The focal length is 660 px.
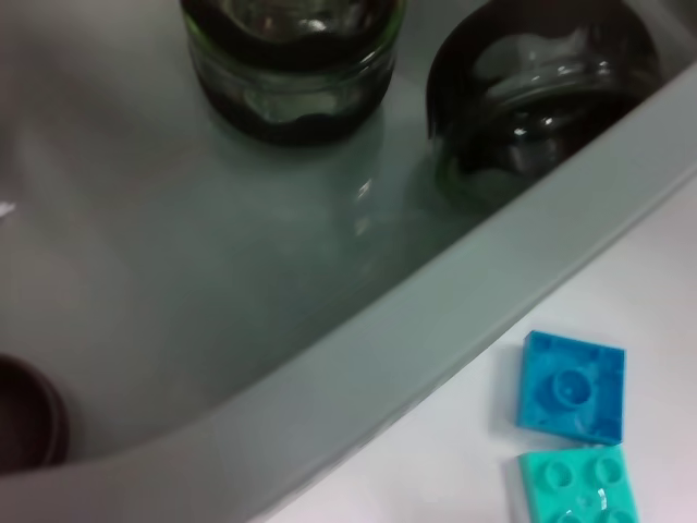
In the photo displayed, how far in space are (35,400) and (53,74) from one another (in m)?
0.14

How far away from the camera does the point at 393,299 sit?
7.1 cm

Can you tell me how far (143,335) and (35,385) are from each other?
4.0 cm

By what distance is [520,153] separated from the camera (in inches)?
9.53

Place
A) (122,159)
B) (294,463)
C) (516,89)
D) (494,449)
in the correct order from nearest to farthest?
(294,463)
(516,89)
(494,449)
(122,159)

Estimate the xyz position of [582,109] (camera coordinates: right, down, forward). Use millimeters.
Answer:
(81, -53, 226)

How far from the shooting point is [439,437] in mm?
220

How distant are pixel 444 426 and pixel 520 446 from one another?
0.03 m

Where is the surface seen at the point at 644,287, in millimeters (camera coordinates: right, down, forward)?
(109, 8, 242)

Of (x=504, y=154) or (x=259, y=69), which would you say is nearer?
(x=259, y=69)

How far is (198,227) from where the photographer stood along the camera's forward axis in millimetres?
243

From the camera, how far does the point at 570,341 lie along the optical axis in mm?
224

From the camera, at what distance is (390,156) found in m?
0.26

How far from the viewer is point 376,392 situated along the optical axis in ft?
0.22

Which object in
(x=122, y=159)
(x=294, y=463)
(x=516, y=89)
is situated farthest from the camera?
(x=122, y=159)

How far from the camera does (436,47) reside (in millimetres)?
278

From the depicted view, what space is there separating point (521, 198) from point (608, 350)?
166 mm

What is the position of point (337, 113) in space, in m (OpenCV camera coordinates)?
(-0.002, -0.052, 0.228)

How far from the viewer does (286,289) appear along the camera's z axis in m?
0.23

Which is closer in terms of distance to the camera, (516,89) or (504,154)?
(516,89)

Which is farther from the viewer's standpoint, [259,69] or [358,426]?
[259,69]

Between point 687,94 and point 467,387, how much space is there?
0.16 metres

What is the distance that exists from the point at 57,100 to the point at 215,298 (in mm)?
104
